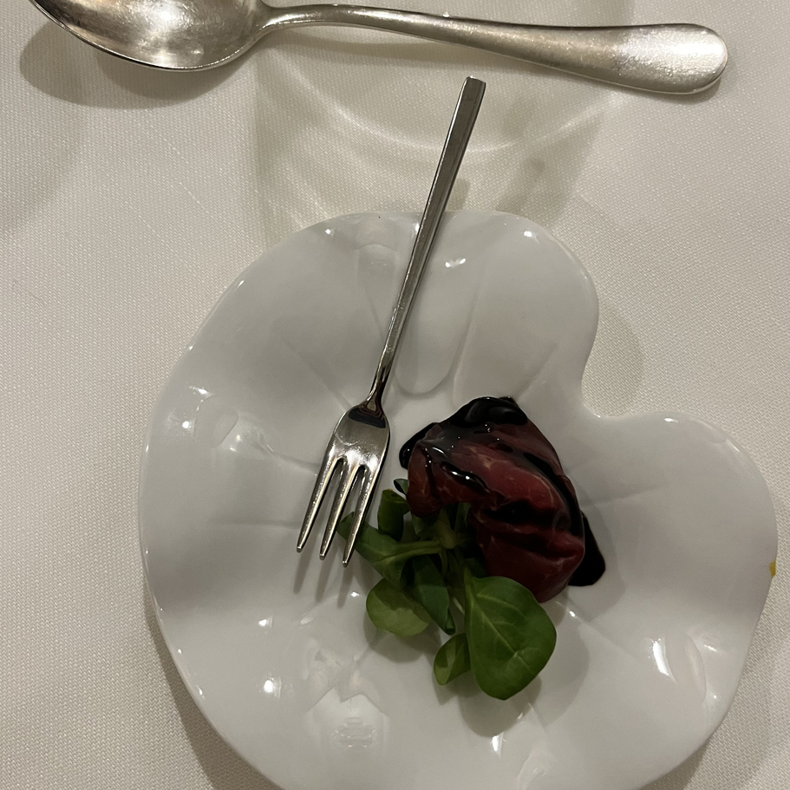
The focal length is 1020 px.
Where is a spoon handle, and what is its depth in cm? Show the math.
Pixel: (555, 46)
Edges: (276, 10), (725, 63)
Size in the image = sqrt((725 - 276)**2 + (63 - 10)**2) = 452 px
True size ~ 12.6 cm
Depth = focal length * true size / size in the image = 1020 * 12.6 / 452 = 28.4 cm
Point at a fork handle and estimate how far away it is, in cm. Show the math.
Pixel: (428, 224)
Edges: (369, 406), (476, 77)
Size in the image = sqrt((476 - 369)**2 + (406 - 77)**2) = 346 px
True size ~ 8.7 cm
Depth = focal length * true size / size in the image = 1020 * 8.7 / 346 = 25.6 cm
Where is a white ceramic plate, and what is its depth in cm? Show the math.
Pixel: (315, 614)
Edges: (211, 317), (673, 765)
Size in the image = sqrt((673 - 211)**2 + (765 - 317)**2) = 644 px
True size ~ 15.8 cm
Depth = focal length * true size / size in the image = 1020 * 15.8 / 644 = 25.0 cm
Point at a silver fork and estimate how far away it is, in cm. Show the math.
Pixel: (368, 417)
Edges: (322, 555), (477, 81)
Size in the image = sqrt((477 - 322)**2 + (555 - 81)**2) = 499 px
True size ~ 12.7 cm
Depth = focal length * true size / size in the image = 1020 * 12.7 / 499 = 26.0 cm
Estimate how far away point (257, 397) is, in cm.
25.8
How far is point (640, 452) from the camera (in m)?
0.250
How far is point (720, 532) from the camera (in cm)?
24.5
